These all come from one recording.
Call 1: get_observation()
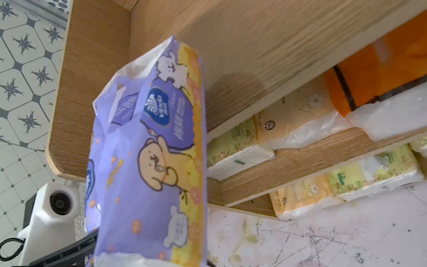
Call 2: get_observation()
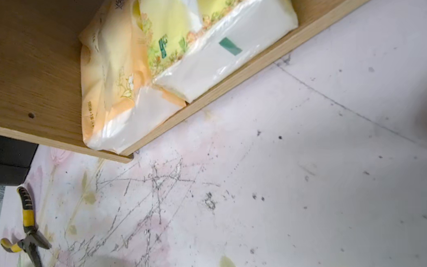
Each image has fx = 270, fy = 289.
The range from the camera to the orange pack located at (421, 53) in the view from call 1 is 19.5 cm.
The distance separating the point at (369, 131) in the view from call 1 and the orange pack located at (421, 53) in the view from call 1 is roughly 7.3 cm.
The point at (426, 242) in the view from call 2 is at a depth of 14.0 cm.
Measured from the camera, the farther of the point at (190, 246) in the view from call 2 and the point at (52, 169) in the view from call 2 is the point at (52, 169) in the view from call 2.
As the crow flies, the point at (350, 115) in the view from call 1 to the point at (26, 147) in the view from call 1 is 67.8 cm.
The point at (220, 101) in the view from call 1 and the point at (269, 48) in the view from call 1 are 4.6 cm apart.
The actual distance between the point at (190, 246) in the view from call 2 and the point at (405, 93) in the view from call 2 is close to 17.0 cm.
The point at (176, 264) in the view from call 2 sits 22.0 cm from the camera.
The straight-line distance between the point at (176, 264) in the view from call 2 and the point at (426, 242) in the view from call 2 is 16.4 cm.
